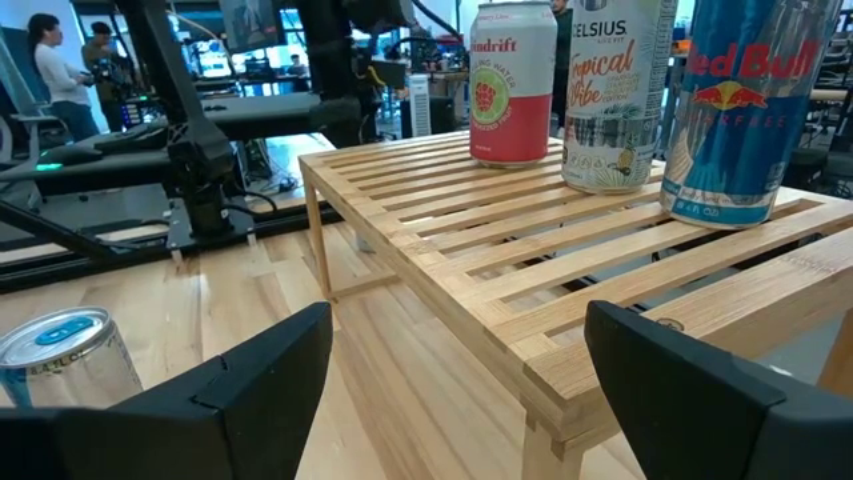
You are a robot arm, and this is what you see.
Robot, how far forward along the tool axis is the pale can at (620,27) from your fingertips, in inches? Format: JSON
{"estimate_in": 6.6}
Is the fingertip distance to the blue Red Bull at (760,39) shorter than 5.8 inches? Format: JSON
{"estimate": false}
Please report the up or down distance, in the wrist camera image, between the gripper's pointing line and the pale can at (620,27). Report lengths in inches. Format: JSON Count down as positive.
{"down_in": -3.3}
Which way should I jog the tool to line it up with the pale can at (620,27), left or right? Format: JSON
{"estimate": "right"}
